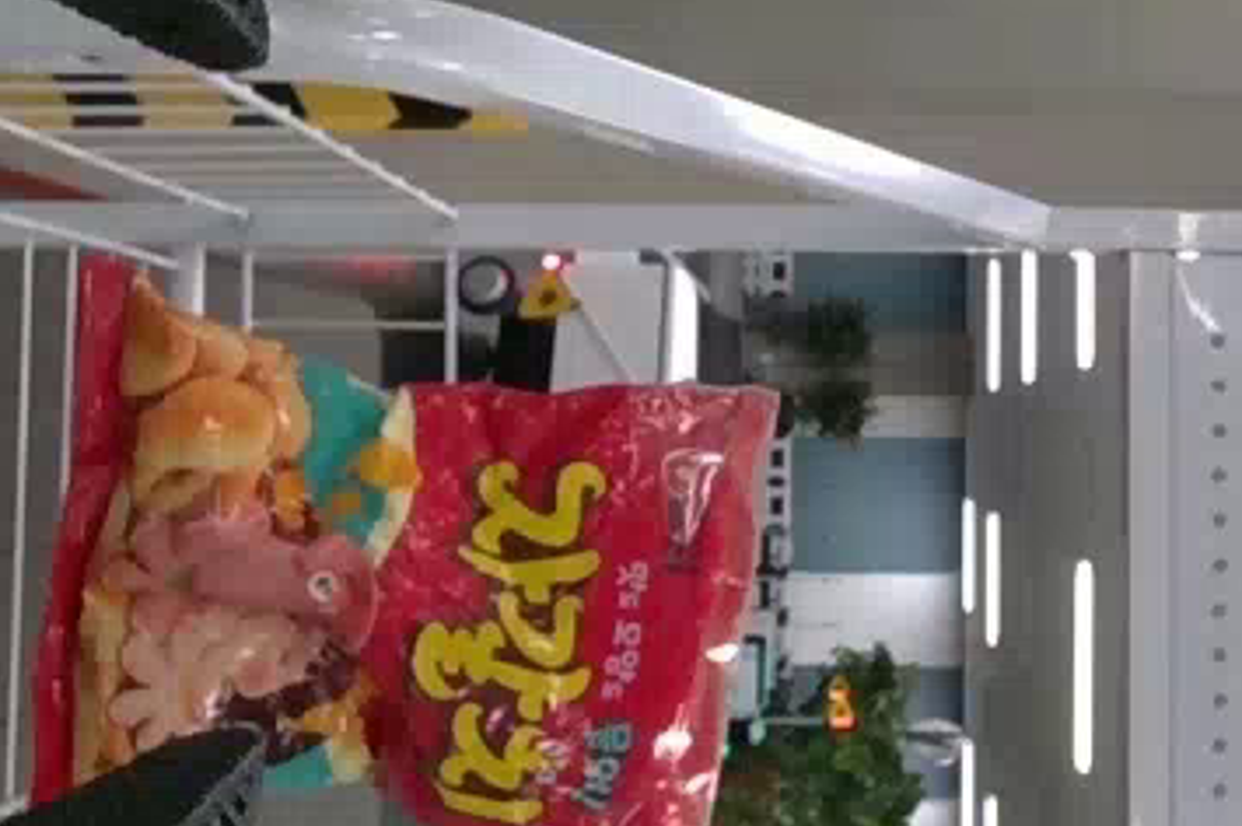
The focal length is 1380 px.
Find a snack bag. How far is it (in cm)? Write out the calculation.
Location: (463, 593)
Edge pixels: (61, 525), (707, 650)
Size in the image = √((707 - 61)² + (650 - 525)²) = 658 px
Physical size ≈ 19.9 cm
Depth = focal length × physical size / size in the image = 1380 × 19.9 / 658 = 41.7 cm
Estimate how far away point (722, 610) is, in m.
0.455
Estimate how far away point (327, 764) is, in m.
0.431
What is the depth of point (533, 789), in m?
0.422
